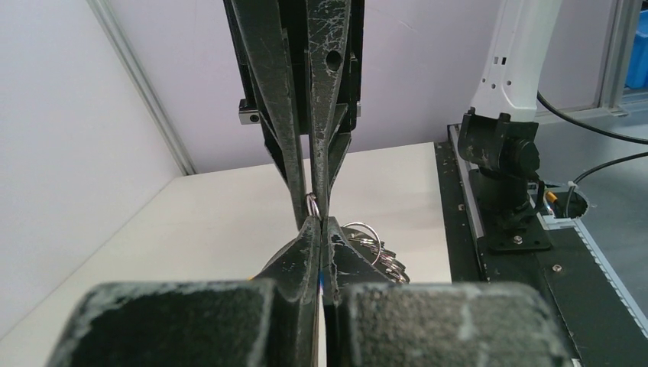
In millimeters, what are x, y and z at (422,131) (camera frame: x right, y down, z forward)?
(225, -127, 775)

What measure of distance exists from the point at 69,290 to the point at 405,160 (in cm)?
68.3

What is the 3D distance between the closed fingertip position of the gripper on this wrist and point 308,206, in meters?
0.012

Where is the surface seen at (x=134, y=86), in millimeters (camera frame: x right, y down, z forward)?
(-483, -249, 820)

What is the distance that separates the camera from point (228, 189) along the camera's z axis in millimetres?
777

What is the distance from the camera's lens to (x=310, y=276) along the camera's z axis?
83 mm

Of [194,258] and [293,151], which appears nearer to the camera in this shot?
[293,151]

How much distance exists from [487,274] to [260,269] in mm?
320

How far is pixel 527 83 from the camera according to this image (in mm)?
375

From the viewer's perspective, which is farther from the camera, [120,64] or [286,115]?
[120,64]

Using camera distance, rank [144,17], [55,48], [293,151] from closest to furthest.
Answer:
[293,151]
[55,48]
[144,17]

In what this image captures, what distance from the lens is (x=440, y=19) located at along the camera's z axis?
25.29 inches

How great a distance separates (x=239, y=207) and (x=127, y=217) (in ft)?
0.971

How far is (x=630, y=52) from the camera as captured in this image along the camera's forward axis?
0.597 metres

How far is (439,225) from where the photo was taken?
1.612 ft

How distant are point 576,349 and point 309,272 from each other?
0.342 m

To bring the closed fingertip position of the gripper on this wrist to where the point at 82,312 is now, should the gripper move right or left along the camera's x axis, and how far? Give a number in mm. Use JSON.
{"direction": "left", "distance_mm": 22}

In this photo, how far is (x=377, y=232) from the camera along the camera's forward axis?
51.4 cm

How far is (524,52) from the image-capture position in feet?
1.192

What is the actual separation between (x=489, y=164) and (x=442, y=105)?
0.361 meters

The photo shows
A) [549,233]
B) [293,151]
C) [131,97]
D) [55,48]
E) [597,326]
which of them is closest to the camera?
[293,151]

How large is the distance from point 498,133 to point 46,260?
776mm

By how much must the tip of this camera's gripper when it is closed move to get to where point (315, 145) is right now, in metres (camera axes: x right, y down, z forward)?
(-0.003, -0.036, 0.007)

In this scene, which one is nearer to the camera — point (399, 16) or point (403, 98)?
point (399, 16)

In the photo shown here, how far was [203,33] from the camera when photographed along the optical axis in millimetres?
749

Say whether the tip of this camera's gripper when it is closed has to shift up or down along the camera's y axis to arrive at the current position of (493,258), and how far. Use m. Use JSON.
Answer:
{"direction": "down", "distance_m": 0.073}

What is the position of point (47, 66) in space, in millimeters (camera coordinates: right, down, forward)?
(-542, -233, 634)
